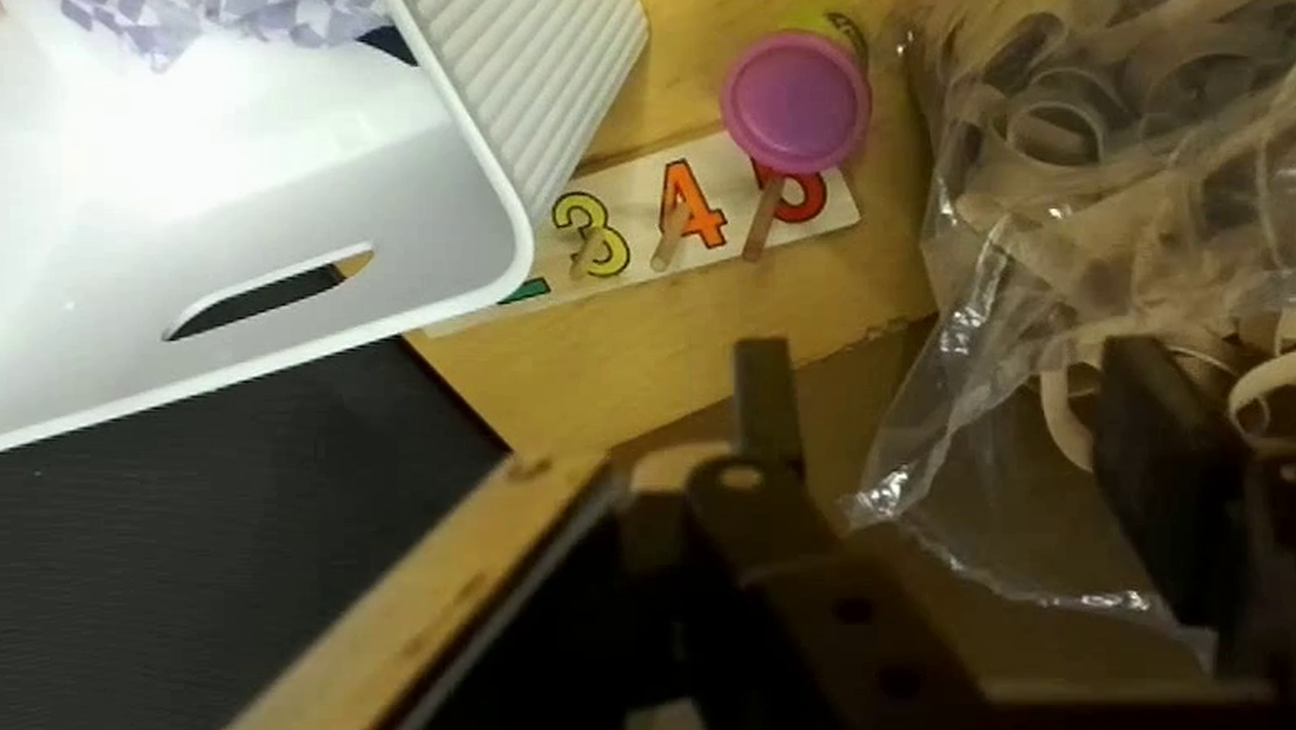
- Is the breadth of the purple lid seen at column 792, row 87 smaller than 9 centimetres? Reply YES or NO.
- YES
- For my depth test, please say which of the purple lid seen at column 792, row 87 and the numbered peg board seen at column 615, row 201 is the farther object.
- The numbered peg board
